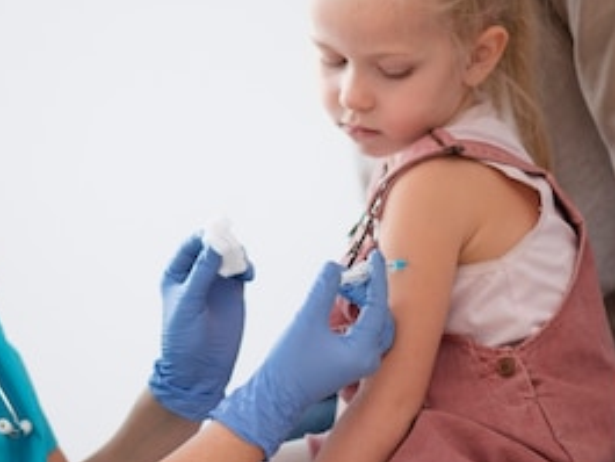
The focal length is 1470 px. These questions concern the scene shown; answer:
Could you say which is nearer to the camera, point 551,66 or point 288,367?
point 288,367

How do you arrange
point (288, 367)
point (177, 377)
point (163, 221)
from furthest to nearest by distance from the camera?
point (163, 221) → point (177, 377) → point (288, 367)

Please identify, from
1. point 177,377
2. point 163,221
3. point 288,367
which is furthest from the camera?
point 163,221

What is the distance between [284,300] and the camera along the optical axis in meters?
2.73

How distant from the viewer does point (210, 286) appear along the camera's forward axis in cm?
138

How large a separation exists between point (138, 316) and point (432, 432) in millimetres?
1777

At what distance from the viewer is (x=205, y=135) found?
9.39ft

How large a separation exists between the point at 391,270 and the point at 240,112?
1.60m

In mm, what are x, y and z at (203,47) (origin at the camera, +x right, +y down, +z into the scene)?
(-204, -358, 2863)

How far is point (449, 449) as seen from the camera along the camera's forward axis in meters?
1.23

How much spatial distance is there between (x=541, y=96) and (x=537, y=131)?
0.46ft

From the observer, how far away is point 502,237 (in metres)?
1.29

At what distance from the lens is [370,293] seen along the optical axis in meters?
1.21

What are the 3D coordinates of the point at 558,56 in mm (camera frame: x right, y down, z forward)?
(261, -182, 1552)

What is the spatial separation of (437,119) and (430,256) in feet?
0.54

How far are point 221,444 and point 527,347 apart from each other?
27 cm

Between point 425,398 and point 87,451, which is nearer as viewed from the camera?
point 425,398

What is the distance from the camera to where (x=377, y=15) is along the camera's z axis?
130 cm

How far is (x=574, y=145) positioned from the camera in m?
1.58

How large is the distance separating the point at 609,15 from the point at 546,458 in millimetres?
453

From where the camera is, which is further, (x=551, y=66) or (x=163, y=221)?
(x=163, y=221)

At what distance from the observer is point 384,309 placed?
1.21 meters

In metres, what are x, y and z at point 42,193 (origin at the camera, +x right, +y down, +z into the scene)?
(-0.56, -0.08, 3.09)
